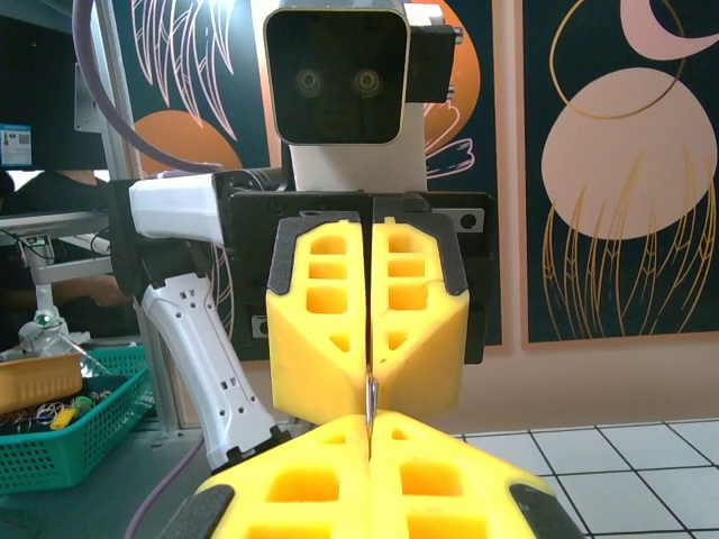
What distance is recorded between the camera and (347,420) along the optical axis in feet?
0.28

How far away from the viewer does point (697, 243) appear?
0.69 metres

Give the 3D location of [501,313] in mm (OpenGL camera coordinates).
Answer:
(233, -65, -726)

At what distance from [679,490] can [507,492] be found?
2.076 feet

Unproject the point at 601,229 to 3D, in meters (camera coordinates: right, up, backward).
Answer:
(0.380, 0.070, -0.691)

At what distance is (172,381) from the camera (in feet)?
2.50

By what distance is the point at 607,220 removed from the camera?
2.258 ft

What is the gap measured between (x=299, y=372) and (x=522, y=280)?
26.26 inches

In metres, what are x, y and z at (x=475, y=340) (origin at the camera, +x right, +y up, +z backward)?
(0.046, -0.026, -0.175)

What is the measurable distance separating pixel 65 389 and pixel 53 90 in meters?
0.49

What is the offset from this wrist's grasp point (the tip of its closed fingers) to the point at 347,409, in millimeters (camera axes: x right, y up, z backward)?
(-5, 5, -3)

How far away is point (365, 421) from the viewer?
0.09 m

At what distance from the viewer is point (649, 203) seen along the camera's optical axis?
67.9cm

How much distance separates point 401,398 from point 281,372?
0.107ft

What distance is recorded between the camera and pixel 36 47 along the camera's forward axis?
0.69m

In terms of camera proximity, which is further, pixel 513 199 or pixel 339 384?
pixel 513 199

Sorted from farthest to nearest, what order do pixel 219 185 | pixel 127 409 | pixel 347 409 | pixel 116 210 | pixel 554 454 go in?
1. pixel 127 409
2. pixel 554 454
3. pixel 116 210
4. pixel 219 185
5. pixel 347 409

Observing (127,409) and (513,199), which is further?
(127,409)

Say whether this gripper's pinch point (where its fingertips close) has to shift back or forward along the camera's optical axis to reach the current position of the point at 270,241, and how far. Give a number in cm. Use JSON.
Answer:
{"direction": "forward", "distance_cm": 6.9}

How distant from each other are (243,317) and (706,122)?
77.4cm

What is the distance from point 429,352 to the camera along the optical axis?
0.10 meters

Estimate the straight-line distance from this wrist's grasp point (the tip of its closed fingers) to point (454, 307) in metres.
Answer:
0.04

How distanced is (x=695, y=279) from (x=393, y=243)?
0.77 metres

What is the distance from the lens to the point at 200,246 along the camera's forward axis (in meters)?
0.47

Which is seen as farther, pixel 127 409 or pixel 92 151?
pixel 92 151

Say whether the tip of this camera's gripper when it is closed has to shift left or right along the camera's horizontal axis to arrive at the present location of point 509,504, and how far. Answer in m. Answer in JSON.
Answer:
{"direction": "right", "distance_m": 0.018}

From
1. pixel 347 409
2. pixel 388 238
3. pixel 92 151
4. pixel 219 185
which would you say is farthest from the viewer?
pixel 92 151
